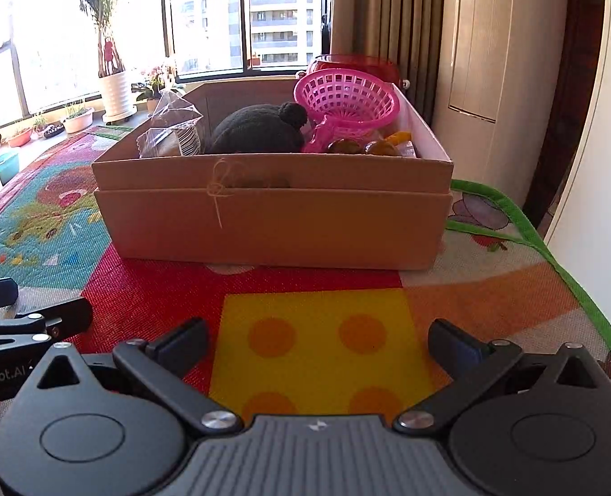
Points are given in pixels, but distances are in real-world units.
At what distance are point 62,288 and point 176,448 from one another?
0.614ft

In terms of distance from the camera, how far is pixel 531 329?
139 mm

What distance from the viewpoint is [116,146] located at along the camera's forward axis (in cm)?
17.6

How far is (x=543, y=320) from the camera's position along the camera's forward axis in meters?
0.141

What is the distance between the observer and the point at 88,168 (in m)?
0.311

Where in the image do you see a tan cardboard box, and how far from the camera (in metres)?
[268, 226], 0.170 metres

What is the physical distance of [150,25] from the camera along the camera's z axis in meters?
2.175

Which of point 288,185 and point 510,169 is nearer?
point 288,185

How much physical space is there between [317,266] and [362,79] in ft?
0.556

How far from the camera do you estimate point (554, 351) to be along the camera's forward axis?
0.125m

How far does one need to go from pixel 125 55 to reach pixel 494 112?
2806mm

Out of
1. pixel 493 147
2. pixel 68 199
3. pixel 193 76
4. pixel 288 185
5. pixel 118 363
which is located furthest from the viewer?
pixel 193 76

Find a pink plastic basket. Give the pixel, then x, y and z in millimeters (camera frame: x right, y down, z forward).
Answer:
(350, 96), at (36, -125, 256)

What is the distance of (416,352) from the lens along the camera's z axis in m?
0.142

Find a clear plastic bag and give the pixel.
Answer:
[174, 128]

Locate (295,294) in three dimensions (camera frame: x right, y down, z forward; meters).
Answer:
(-0.005, 0.024, 0.173)

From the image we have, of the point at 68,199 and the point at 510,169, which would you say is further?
the point at 510,169

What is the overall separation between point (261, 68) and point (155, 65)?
0.891m

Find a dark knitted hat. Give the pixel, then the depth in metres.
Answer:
(259, 130), 0.192 metres

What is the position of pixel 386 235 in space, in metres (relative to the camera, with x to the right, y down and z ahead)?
(0.042, -0.006, 0.170)

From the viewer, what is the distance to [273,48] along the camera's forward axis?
95.21 inches
